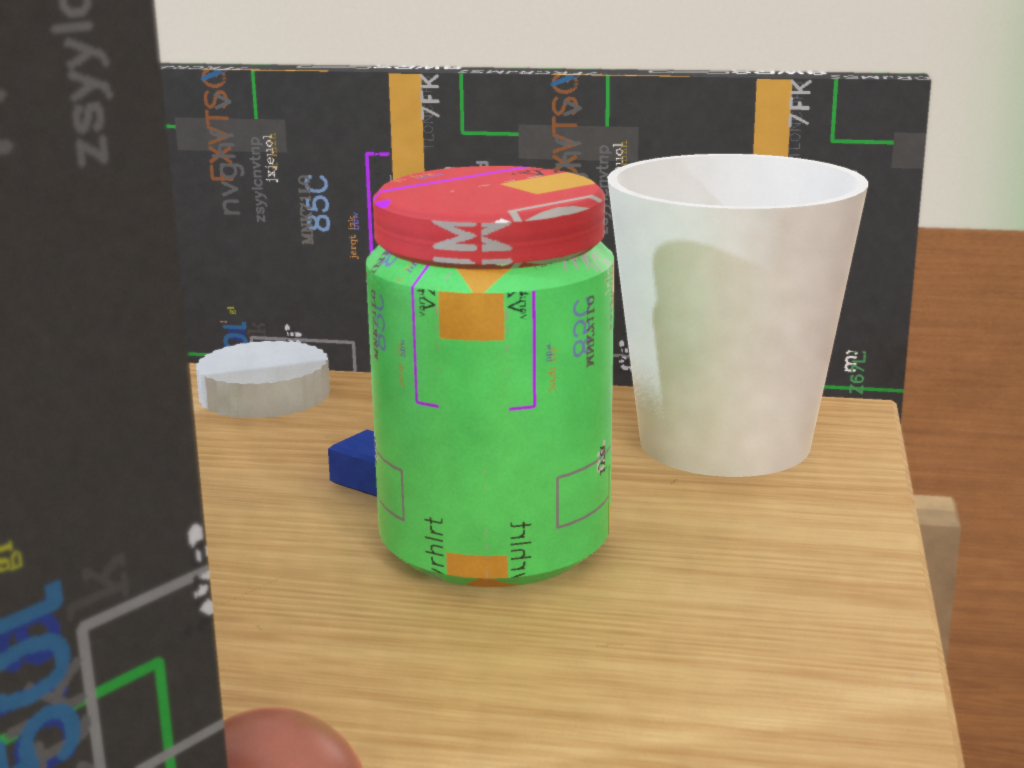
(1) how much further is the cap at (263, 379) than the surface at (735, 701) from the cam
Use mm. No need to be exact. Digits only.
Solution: 181
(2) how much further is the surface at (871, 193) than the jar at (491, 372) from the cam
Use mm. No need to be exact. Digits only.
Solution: 218
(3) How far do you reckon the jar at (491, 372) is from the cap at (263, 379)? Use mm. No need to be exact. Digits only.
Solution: 177
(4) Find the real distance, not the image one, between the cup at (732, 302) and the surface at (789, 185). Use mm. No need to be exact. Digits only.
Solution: 77
